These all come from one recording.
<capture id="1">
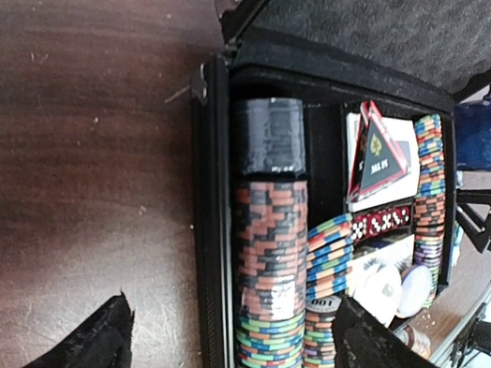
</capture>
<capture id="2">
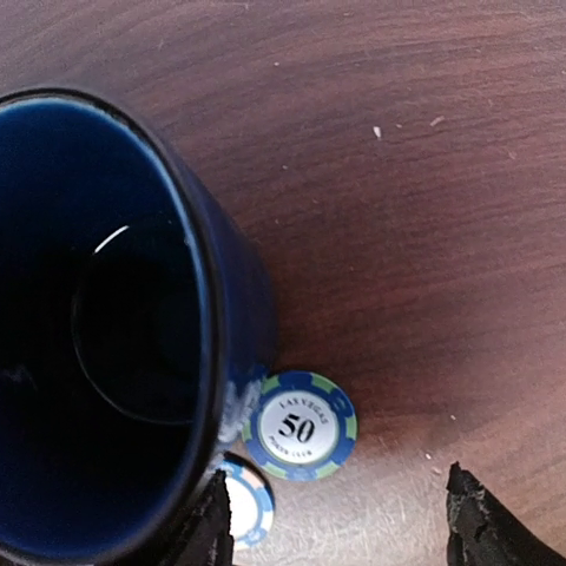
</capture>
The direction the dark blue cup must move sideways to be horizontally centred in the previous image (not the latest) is left.
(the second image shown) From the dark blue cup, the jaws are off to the right as seen in the photo.
